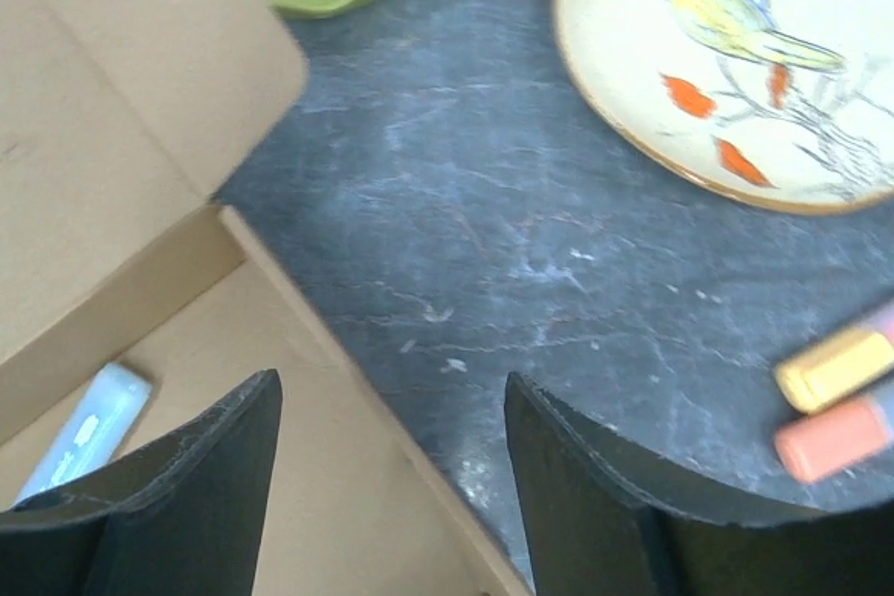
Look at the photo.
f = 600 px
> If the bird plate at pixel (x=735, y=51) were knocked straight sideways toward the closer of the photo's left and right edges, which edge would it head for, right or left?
right
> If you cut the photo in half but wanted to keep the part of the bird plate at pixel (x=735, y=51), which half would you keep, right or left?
right
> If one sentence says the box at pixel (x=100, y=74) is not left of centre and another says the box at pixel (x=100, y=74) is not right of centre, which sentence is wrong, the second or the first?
the first
